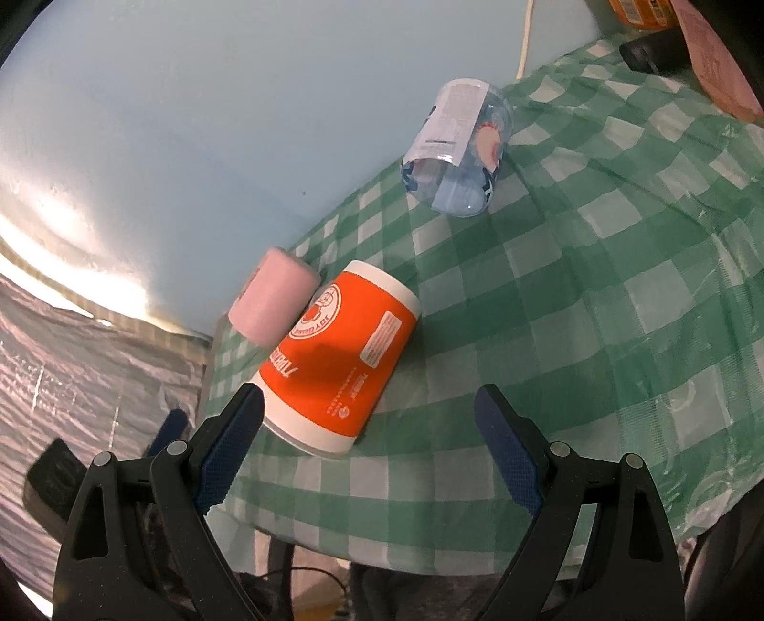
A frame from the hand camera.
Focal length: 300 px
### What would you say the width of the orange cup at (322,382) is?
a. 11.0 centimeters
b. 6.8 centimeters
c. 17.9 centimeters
b. 6.8 centimeters

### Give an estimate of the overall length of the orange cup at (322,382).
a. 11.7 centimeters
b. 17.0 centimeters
a. 11.7 centimeters

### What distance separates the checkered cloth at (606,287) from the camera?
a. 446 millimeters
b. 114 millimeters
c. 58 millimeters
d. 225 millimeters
b. 114 millimeters

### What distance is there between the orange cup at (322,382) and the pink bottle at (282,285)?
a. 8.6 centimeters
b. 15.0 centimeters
b. 15.0 centimeters

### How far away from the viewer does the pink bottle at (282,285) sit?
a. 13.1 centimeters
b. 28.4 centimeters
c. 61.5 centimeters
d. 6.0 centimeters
b. 28.4 centimeters

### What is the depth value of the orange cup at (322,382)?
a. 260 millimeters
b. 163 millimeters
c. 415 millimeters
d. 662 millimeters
b. 163 millimeters

